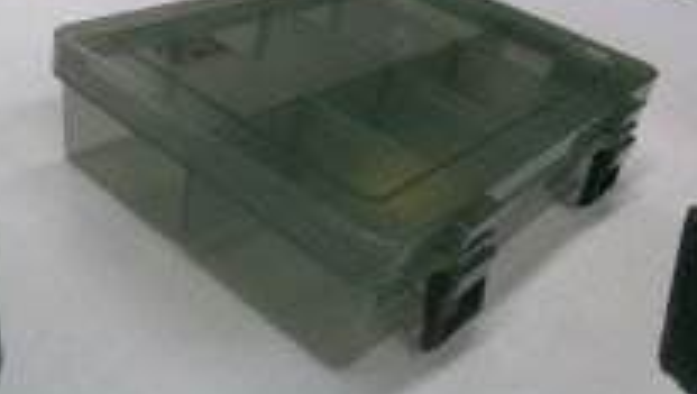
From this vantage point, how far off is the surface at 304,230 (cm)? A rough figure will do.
18 cm, roughly.
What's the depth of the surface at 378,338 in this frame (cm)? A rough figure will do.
It's 20 cm away.
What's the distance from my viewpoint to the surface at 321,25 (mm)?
Roughly 300 mm from the viewpoint.
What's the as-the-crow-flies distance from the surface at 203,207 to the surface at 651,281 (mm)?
They're about 160 mm apart.
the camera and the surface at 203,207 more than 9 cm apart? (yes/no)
yes
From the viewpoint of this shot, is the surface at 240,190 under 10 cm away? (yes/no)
no
